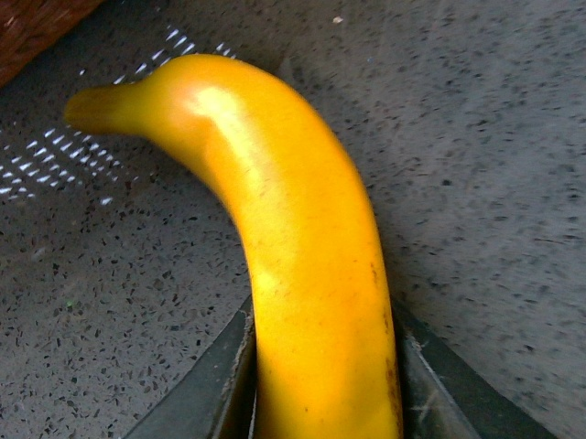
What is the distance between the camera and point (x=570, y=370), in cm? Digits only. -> 10
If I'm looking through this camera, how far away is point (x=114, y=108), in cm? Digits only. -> 12
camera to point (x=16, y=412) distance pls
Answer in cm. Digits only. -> 13
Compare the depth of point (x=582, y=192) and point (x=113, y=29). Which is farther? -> point (x=113, y=29)
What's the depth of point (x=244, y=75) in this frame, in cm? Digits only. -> 9
